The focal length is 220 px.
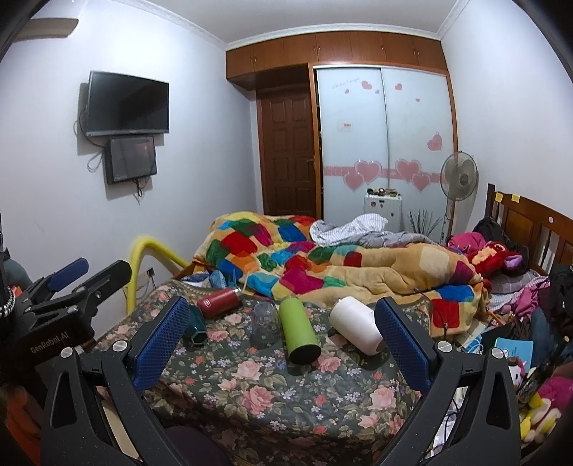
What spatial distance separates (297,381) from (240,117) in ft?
9.782

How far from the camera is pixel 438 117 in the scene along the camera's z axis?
159.7cm

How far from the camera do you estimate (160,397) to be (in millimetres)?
363

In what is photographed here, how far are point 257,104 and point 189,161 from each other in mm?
1648

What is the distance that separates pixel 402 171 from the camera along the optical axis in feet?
6.429

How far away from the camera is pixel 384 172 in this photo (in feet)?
6.692

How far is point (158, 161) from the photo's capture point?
1.471m

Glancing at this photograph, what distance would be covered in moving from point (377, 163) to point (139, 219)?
2216mm

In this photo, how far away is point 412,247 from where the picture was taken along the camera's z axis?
766mm

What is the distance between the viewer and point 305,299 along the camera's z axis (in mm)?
739

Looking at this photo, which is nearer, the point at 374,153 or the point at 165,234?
the point at 165,234

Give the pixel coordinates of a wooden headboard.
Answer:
(530, 222)

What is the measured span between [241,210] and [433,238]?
2.389 m

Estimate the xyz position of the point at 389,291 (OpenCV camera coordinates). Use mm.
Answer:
(397, 195, 712)

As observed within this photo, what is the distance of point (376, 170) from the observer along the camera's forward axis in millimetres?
2065

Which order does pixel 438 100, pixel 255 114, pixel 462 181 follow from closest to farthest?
pixel 462 181 → pixel 438 100 → pixel 255 114

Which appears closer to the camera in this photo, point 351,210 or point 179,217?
point 179,217

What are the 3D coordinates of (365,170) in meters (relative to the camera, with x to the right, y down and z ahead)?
(0.894, -0.687, 2.108)
